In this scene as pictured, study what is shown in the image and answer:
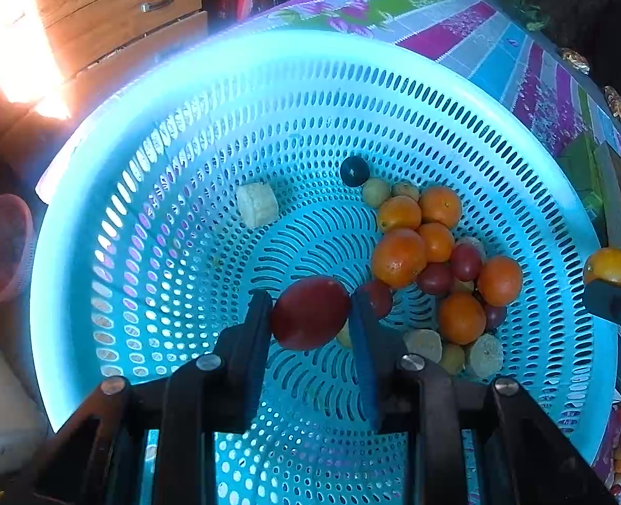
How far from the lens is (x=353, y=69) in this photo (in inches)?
8.20

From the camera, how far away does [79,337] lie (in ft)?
0.29

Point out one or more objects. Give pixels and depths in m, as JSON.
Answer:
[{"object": "dark red fruit", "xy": [310, 311], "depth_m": 0.113}, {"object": "big turquoise perforated basket", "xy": [563, 219], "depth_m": 0.197}]

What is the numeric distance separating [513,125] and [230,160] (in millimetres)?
230

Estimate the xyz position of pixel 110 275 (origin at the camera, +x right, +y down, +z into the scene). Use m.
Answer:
(-0.085, 0.011, 0.117)

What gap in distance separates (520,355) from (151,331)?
0.26 metres

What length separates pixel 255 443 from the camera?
0.532 feet

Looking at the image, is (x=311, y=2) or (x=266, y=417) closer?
(x=266, y=417)

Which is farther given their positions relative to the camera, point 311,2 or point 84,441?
point 311,2

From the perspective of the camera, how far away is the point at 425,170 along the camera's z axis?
0.899ft

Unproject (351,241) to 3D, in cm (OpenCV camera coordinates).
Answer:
(3.1, -0.9, 24.1)

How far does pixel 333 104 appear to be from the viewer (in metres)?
0.22

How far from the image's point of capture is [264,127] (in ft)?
0.66

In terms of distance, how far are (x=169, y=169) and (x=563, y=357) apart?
28.8 cm

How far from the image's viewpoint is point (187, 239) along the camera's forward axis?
0.19 metres

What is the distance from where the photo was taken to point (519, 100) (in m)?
0.42

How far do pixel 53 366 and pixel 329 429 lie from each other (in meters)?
0.17

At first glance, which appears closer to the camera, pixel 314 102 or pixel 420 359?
pixel 420 359
